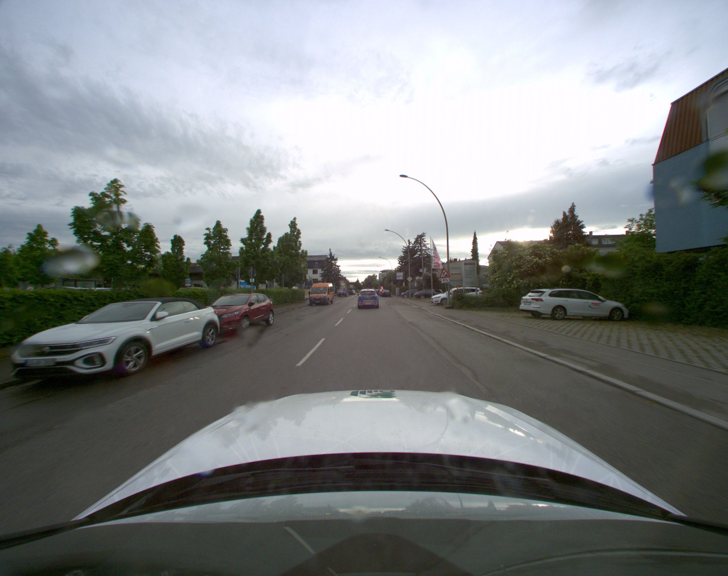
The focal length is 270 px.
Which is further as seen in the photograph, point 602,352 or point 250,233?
point 250,233

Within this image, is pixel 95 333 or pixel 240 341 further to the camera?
pixel 240 341

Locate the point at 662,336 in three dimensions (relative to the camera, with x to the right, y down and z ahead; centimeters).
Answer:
(818, 137, 761)

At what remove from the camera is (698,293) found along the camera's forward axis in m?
10.4

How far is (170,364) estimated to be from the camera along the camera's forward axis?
6.38m

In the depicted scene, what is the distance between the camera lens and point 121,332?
5.31 meters

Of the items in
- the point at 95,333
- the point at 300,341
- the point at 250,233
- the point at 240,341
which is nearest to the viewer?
the point at 95,333

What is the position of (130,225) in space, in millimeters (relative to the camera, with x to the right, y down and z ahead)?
(-10208, -2552, 11638)

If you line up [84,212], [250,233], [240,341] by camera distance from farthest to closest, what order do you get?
[250,233], [84,212], [240,341]

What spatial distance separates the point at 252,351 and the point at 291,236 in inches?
1103

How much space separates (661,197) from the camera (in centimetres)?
1466

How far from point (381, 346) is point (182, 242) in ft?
149

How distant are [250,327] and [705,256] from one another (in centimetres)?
1788

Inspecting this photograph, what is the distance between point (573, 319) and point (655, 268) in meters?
4.02

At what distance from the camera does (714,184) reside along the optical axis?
27.9ft

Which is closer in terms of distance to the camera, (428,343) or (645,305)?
(428,343)

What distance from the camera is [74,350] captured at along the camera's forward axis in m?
4.86

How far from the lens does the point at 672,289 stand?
37.0 feet

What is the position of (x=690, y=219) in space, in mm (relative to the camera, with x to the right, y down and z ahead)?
(15728, -3243, 13347)

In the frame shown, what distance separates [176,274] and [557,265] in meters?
45.9

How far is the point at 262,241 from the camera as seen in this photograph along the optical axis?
78.9ft

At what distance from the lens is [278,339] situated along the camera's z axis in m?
8.98

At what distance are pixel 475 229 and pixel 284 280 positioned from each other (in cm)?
3725
